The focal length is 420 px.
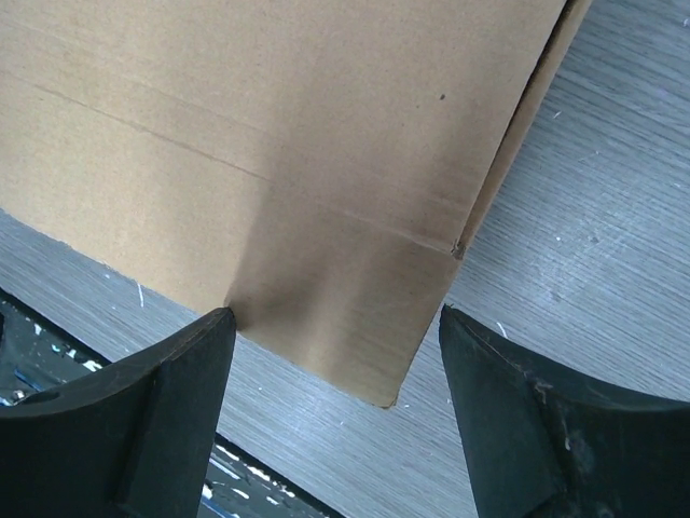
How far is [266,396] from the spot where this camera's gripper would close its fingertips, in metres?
0.14

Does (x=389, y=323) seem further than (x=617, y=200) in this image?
No

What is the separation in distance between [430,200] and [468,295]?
0.335 feet

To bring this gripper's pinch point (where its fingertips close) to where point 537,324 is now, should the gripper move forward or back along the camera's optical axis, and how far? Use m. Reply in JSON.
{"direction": "forward", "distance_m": 0.048}

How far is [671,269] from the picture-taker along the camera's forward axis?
17.2 centimetres

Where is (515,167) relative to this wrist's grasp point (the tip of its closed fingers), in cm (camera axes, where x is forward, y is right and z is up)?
(2.8, 7.6, 5.8)

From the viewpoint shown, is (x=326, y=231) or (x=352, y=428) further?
(x=352, y=428)

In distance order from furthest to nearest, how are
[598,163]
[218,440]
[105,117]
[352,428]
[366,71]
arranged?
1. [218,440]
2. [352,428]
3. [598,163]
4. [105,117]
5. [366,71]

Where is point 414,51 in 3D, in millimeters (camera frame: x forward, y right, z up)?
(105, 19, 53)

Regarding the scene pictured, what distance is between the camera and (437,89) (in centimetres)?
10.5

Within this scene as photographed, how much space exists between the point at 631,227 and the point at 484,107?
0.362 feet

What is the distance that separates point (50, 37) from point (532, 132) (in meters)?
0.18

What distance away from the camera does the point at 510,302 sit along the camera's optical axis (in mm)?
198

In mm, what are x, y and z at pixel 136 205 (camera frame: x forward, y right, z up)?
(144, -69, 20)

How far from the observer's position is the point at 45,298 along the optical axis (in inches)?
12.01

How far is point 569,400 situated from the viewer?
0.221ft

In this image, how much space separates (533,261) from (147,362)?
0.530ft

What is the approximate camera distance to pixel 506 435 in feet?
0.30

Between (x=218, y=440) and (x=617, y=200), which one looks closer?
(x=617, y=200)

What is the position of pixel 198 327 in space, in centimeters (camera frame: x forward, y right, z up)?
(12.3, -4.1, -1.8)

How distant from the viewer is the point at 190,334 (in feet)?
0.38

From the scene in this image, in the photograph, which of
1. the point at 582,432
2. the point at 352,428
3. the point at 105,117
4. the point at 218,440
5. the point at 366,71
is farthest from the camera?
the point at 218,440

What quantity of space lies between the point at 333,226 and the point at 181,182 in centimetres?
5.2

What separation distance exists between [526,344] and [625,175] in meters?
0.09

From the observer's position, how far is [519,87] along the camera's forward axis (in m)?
0.10

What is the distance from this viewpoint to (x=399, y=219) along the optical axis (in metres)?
0.12

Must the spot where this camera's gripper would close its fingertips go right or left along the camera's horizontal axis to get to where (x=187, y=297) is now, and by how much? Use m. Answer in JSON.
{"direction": "left", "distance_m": 0.052}
